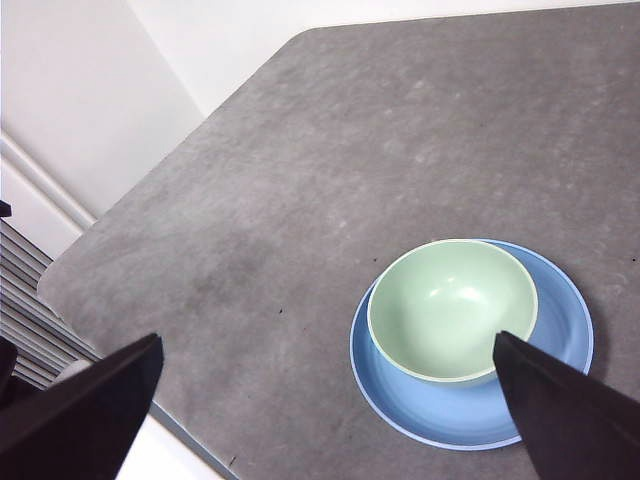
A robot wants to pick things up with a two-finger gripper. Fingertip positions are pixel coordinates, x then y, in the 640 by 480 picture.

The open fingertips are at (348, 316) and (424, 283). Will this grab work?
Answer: No

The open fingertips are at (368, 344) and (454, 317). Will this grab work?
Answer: Yes

